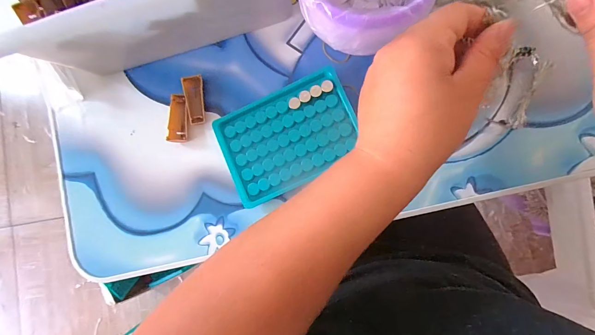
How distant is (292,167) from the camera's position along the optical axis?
0.292 m

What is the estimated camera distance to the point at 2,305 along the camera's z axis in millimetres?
900

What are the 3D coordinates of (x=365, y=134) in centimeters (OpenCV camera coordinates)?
(4.5, -2.2, 20.1)

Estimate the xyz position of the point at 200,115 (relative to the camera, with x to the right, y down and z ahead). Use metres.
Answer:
(-0.100, -0.054, 0.314)

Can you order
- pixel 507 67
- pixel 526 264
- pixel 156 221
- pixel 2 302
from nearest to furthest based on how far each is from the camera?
pixel 507 67 < pixel 156 221 < pixel 526 264 < pixel 2 302

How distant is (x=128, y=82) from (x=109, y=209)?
140 millimetres

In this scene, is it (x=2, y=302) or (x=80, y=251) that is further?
(x=2, y=302)

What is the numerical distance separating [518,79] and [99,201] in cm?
43.4

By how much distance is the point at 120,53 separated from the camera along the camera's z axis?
31.3 centimetres

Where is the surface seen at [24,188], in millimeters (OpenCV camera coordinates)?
(-820, 62, 913)

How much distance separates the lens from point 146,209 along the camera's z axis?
1.045 ft

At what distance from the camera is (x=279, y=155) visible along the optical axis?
295 mm

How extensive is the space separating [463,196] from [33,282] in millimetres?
1098

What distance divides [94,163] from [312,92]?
247 mm

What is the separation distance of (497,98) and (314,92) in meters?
0.169

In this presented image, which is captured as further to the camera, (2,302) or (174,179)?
(2,302)

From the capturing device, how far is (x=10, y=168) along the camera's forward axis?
0.929 metres

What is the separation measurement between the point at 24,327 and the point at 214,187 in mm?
1000

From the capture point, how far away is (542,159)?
0.270 m

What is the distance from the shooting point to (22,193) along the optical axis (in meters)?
0.895

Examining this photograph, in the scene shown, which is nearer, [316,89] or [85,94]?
[316,89]

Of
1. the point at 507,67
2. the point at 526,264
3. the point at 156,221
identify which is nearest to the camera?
the point at 507,67

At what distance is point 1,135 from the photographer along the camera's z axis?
37.53 inches
